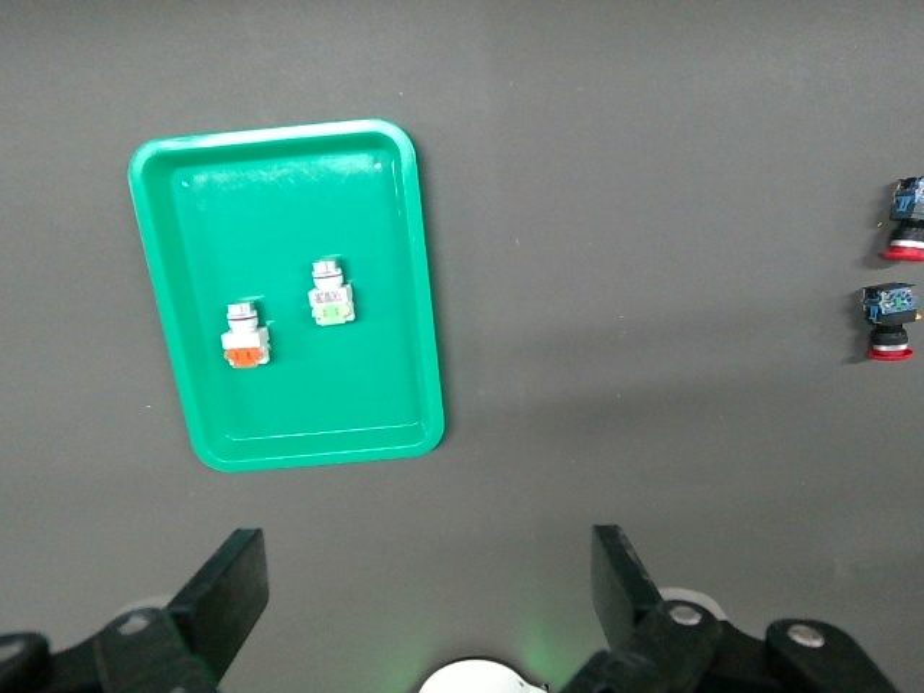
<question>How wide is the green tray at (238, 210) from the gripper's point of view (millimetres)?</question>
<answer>around 260 millimetres</answer>
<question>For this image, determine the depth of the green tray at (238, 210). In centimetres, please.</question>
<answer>around 53.8 centimetres</answer>
